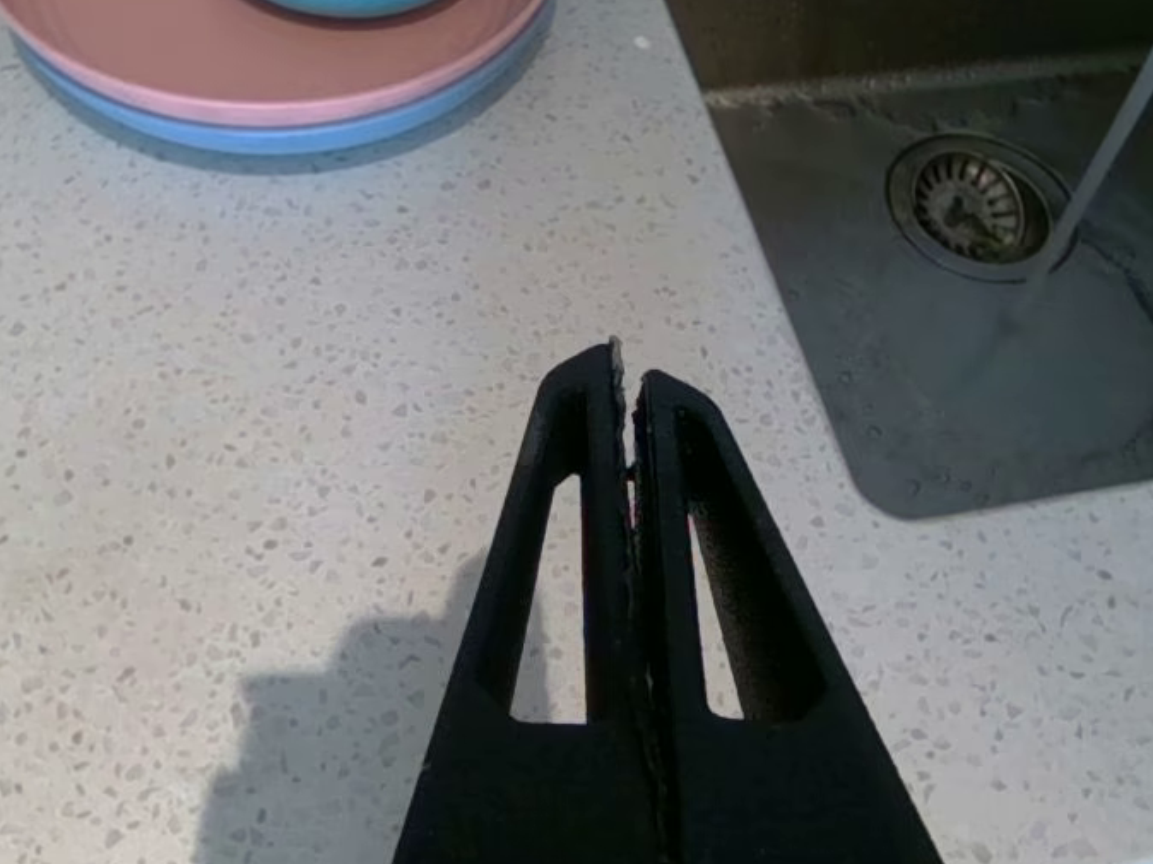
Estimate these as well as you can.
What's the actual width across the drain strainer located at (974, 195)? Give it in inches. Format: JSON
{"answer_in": 3.9}
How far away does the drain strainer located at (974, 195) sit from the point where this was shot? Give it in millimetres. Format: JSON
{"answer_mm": 656}
